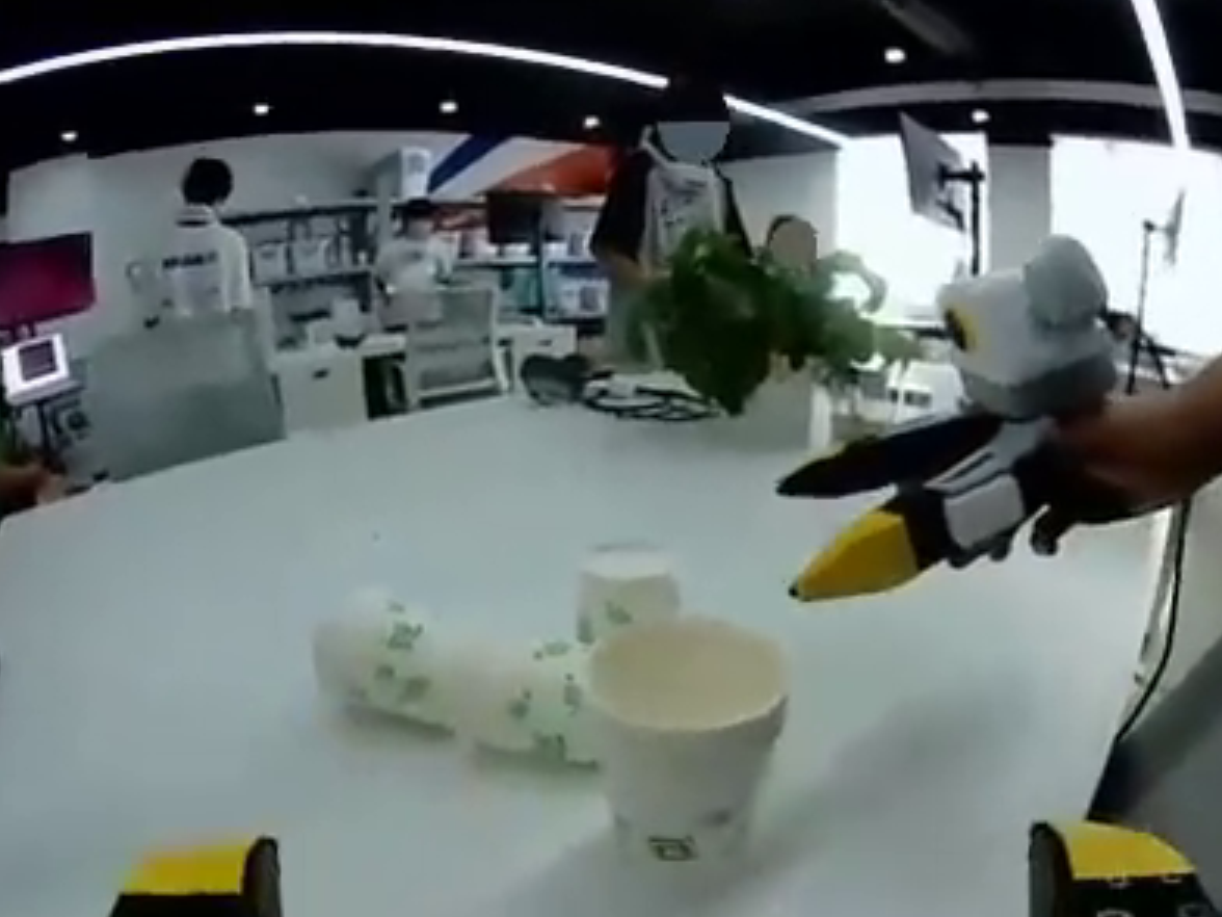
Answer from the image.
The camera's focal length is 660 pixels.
Operator: If depth is the z coordinate along the optical axis, pointing away from the lens, is the depth of the small inverted cup seen at (628,591) lower than that of the potted plant seen at (755,316)?
[A] no
[B] yes
Robot: B
Operator: Working up from the photo's lower edge, would the potted plant seen at (755,316) be met sooner than the small inverted cup seen at (628,591)?
[A] no
[B] yes
Robot: A
